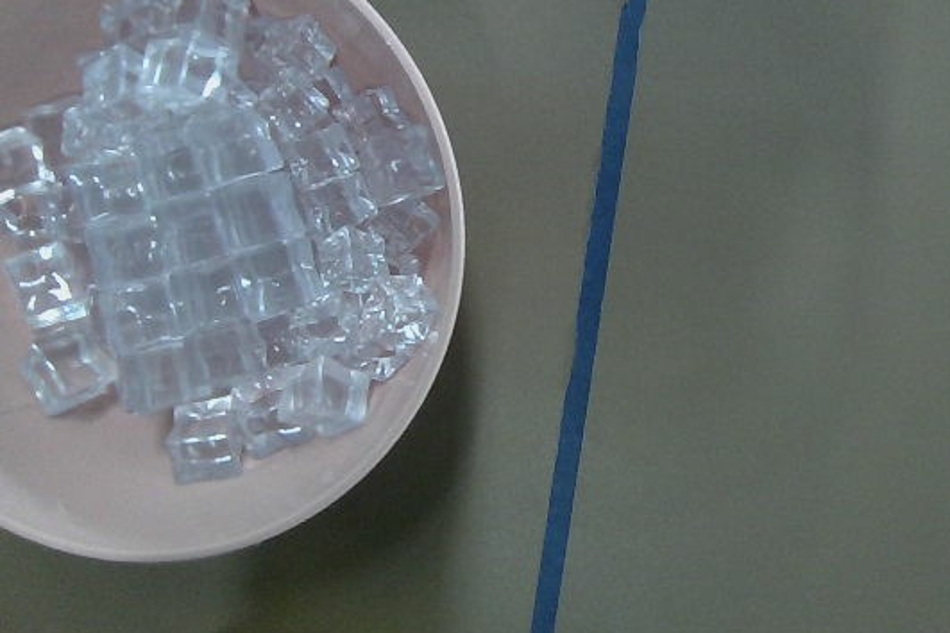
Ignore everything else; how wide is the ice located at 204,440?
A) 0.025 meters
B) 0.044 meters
A
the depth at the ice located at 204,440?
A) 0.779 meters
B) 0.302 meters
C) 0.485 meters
B
